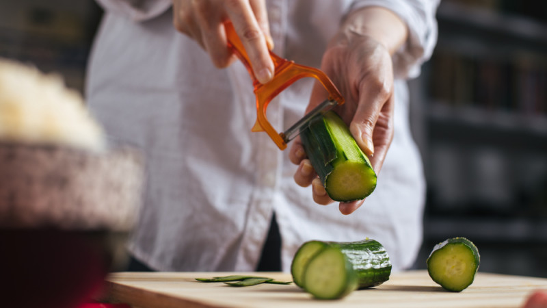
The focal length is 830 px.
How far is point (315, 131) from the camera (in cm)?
71.0
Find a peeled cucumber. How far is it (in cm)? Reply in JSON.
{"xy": [338, 159], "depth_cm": 66.1}
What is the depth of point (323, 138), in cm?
69.1
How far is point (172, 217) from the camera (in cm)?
84.6
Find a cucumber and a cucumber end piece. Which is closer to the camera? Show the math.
Cucumber: pixel (340, 267), depth ≈ 58.7 cm
Cucumber end piece: pixel (454, 263), depth ≈ 67.4 cm
Compare the depths: 58.7 < 67.4
Closer to the camera: cucumber
